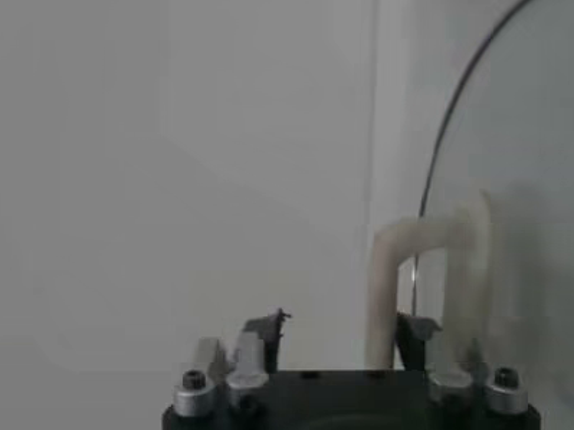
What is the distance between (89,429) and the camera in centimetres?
41.6

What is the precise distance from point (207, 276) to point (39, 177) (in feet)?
0.532

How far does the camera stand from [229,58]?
43.3cm

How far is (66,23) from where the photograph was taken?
405 mm

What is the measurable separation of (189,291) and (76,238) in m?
0.104

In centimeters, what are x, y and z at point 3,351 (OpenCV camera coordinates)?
(-23.4, 11.3, 40.0)

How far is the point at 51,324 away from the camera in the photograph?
406mm

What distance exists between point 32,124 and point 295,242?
0.804ft

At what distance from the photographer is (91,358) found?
41.3 cm

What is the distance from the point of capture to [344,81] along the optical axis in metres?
0.458

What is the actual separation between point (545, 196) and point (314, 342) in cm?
28.6

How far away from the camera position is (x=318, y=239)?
0.455 m

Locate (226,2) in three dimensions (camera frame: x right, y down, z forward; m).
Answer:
(-0.054, -0.192, 0.433)

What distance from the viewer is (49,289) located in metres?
0.405
